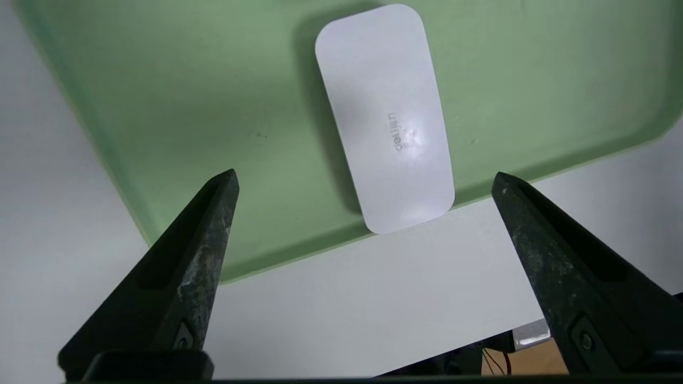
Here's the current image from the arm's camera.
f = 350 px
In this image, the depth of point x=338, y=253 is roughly 25.2 centimetres.
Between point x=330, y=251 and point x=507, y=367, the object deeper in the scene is point x=507, y=367.
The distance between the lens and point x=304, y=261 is 25.1 centimetres.
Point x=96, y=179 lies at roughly 21.3 centimetres from the camera.
